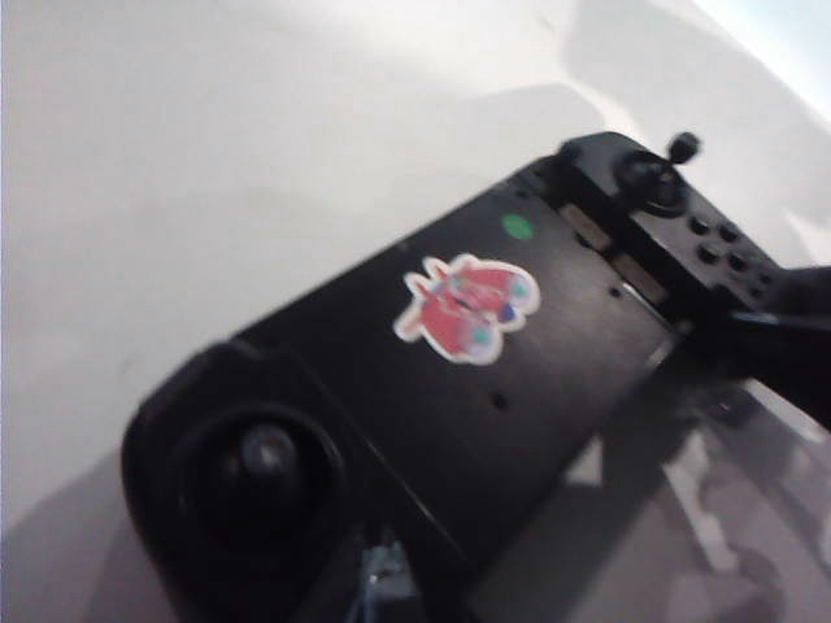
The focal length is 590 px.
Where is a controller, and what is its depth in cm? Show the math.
Pixel: (413, 403)
Edges: (393, 246), (538, 502)
Apparent size = √((538 - 393)² + (502 - 246)²) = 294 px
Physical size ≈ 8.1 cm
Depth = focal length · physical size / apparent size = 590 · 8.1 / 294 = 16.3 cm
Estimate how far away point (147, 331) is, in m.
0.17
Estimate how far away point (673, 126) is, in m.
0.32
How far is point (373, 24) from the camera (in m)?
0.27
